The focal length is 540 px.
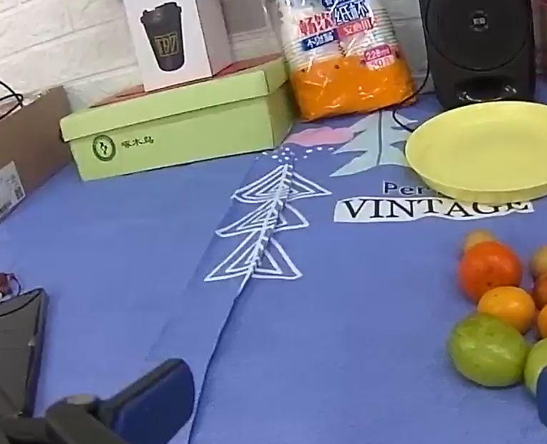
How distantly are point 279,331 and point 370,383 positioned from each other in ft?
0.29

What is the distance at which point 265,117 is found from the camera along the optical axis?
0.70 metres

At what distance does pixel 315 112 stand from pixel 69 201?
37.3 centimetres

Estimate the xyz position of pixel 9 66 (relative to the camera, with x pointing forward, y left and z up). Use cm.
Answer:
(113.0, 64.2, 36.9)

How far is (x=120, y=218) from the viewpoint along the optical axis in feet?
2.07

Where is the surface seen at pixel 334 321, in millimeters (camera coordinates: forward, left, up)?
(392, -45, -74)

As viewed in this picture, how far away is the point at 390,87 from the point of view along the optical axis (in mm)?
732

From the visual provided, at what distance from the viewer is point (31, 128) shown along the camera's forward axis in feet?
2.64

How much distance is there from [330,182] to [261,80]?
0.647ft

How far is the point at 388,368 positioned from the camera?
337 millimetres

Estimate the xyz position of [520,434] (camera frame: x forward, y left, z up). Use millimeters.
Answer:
(261, -136, -121)

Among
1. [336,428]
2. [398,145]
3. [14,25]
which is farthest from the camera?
[14,25]

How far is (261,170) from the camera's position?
0.66 meters

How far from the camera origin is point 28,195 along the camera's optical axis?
78.6 cm

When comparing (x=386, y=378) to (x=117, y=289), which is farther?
(x=117, y=289)

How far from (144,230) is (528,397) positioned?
0.44m

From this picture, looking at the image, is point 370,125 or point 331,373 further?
point 370,125

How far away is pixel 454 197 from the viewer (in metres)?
0.50

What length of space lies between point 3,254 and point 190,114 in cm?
31.2

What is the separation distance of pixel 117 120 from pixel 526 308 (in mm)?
602

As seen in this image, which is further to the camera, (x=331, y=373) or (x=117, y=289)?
(x=117, y=289)

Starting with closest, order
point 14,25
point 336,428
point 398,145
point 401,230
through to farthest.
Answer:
point 336,428, point 401,230, point 398,145, point 14,25

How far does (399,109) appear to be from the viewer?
0.74 m
